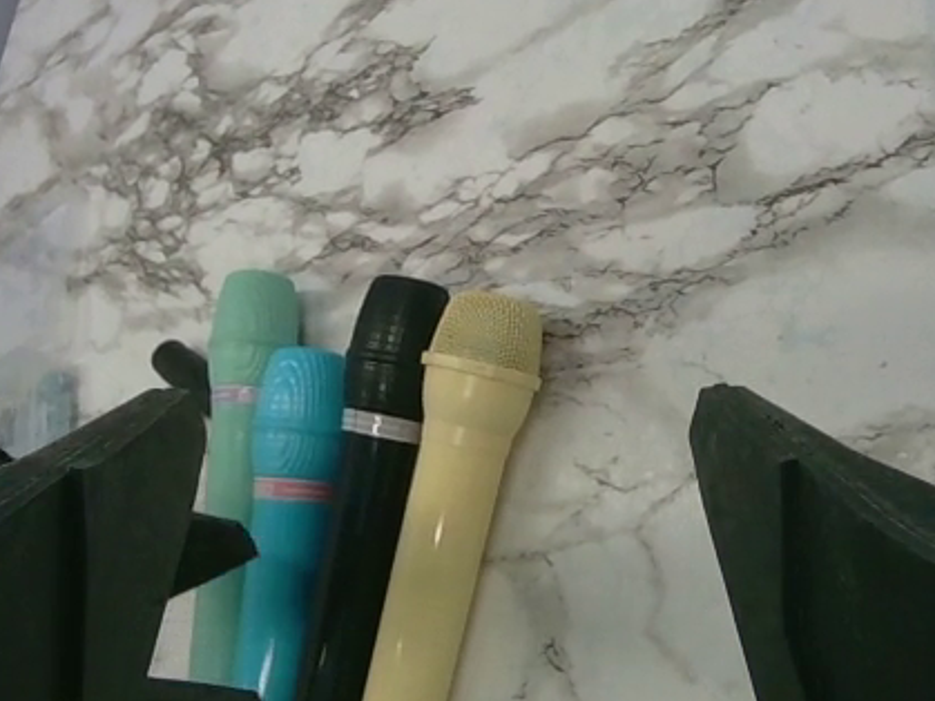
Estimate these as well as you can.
Q: Would shifting the teal mic at (259, 311) to the right be the way to align it with the stationary gripper?
A. Yes
B. No
A: A
Q: I'm trying to figure out the layout here. Is the microphone at (483, 362) on the left or the right of the teal mic at (259, 311) in the photo?
A. right
B. left
A: A
Q: Suppose the gripper extends 10 cm forward. Do the fingertips end up beyond the point level with the teal mic at (259, 311)?
A. Yes
B. No
A: B
